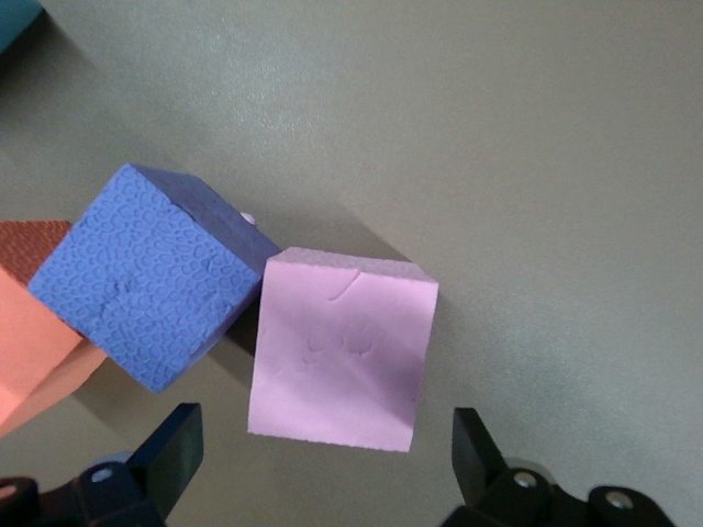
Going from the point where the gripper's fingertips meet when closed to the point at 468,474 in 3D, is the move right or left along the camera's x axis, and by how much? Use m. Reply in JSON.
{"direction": "right", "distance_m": 0.045}

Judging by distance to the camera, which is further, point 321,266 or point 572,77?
point 572,77

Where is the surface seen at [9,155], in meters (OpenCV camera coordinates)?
(-0.162, -0.053, 0.198)

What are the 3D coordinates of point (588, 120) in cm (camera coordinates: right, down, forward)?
(10.8, -6.9, 19.5)

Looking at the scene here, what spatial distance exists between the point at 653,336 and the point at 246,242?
200 mm

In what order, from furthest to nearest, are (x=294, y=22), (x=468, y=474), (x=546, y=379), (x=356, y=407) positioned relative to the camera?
(x=546, y=379) → (x=294, y=22) → (x=356, y=407) → (x=468, y=474)

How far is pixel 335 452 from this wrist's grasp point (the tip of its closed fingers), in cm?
6.3

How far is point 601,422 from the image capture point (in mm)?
215

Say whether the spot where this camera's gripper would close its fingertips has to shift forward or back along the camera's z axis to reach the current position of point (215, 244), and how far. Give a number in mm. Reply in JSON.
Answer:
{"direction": "back", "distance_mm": 21}

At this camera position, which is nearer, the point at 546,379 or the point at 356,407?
the point at 356,407

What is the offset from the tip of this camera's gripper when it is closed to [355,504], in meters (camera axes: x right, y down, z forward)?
(0.011, 0.062, 0.057)

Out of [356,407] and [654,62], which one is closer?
[356,407]

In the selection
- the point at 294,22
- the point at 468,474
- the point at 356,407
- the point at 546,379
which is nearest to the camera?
the point at 468,474

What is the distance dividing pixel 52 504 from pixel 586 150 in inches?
9.15

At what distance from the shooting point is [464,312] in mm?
207

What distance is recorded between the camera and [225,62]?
0.630 ft

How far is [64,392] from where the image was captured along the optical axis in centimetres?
19.5

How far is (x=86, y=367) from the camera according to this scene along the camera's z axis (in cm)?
18.9

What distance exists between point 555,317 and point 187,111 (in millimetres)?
201

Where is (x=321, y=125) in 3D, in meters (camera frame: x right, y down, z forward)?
(-0.015, -0.066, 0.196)

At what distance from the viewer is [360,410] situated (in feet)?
0.498

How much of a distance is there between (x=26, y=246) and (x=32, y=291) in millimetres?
31

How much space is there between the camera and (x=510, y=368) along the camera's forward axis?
8.32 inches

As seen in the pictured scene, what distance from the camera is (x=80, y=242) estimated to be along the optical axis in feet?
0.467

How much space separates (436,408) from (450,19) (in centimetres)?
18.5

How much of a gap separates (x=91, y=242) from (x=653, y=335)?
0.818ft

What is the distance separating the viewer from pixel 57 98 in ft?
0.637
